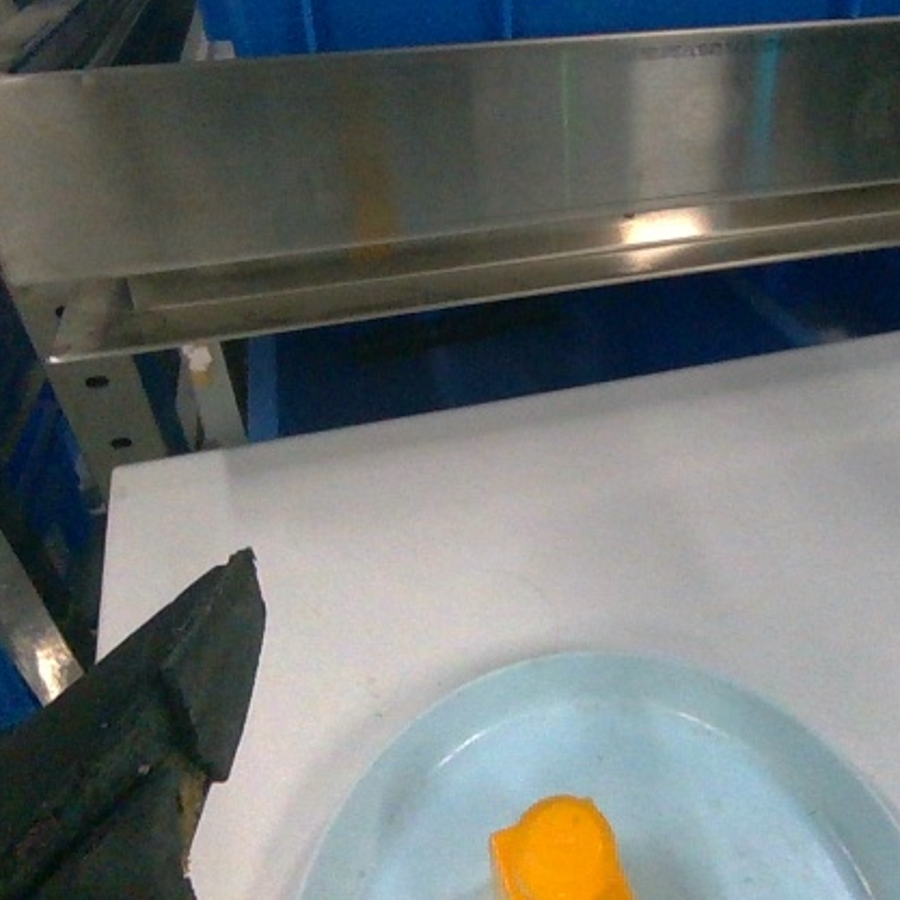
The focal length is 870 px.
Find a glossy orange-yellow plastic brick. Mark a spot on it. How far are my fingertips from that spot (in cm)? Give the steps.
Where the fingertips would meet: at (613, 597), depth ≈ 10.0 cm
Glossy orange-yellow plastic brick: at (555, 855), depth ≈ 21.3 cm
Forward = object depth - fingertip depth = 21.3 - 10.0 = 11.3 cm
Right of the fingertips ≈ -0.4 cm
Down from the fingertips ≈ 9.0 cm
Straight-line distance = √(forward² + right² + down²) = √(11.3² + (-0.4)² + 9.0²) = 14.5 cm
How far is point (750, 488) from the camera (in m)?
0.393
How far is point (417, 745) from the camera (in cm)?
28.1
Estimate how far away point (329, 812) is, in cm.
27.6
